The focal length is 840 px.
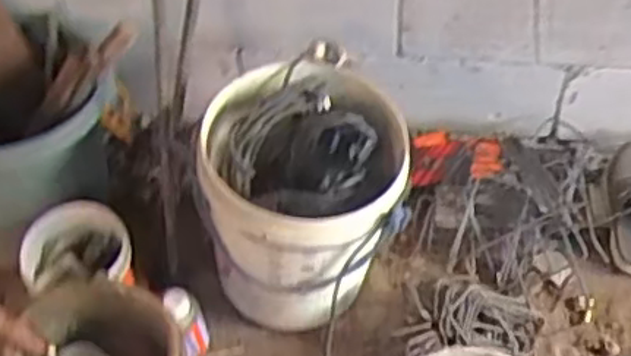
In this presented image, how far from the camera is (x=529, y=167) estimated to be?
153.4 cm

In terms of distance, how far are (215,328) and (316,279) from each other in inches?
11.03

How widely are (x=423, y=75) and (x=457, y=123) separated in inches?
5.85

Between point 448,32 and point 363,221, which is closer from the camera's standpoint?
point 363,221

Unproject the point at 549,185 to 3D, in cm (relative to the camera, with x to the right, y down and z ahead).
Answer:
(43.3, 1.3, 153.7)

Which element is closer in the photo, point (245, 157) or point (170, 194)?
point (245, 157)

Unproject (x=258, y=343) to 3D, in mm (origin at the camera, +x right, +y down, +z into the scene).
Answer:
(-102, 295, 1495)

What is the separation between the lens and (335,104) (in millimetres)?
1334

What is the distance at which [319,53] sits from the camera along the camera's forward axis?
1.374m

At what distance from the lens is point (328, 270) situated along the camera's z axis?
50.44 inches

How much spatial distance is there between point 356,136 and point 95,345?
1.732 ft

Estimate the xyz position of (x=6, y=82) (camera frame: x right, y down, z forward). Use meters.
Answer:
(-0.562, -0.173, 1.569)

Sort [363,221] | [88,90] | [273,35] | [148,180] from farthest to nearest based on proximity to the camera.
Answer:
[148,180]
[273,35]
[88,90]
[363,221]

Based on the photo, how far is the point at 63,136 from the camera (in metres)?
1.347

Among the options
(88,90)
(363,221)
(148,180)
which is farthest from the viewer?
(148,180)

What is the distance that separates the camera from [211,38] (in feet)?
5.078

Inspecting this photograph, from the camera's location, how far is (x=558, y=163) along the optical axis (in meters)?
1.558

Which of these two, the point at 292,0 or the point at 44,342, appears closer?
the point at 44,342

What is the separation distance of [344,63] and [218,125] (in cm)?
24.9

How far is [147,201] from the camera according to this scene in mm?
1708

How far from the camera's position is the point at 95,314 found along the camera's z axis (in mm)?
1355

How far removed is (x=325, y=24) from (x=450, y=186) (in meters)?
0.396

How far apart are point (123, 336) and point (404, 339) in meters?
0.460
